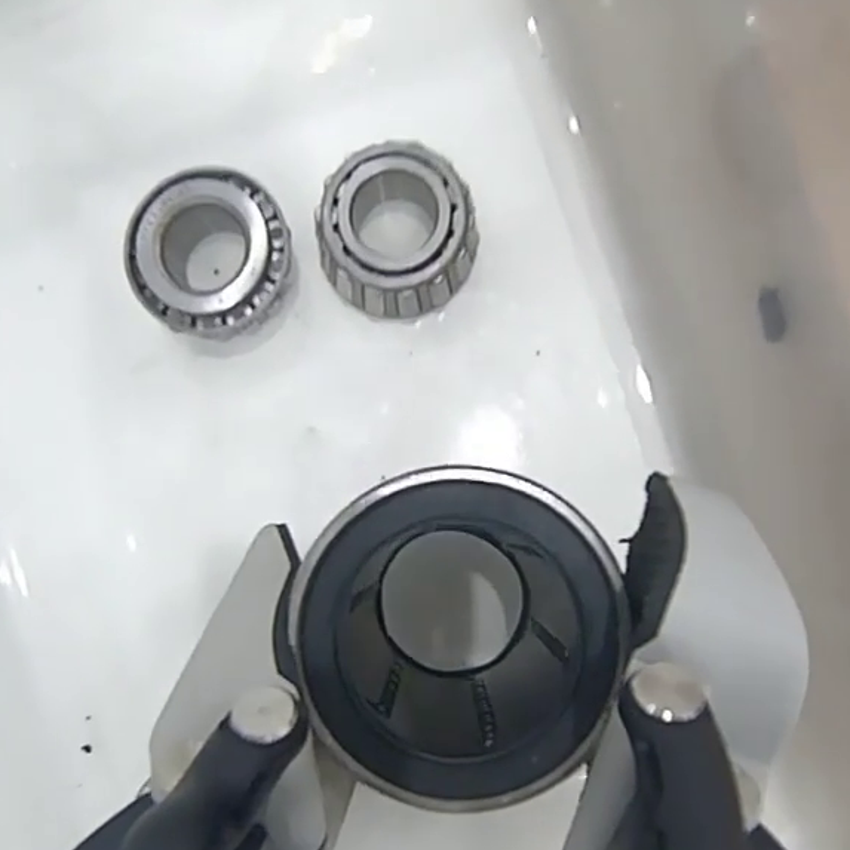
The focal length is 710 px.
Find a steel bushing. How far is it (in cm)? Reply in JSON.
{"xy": [396, 227], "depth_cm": 16.3}
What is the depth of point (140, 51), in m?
0.17
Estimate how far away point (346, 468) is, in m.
0.17
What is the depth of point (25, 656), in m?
0.17
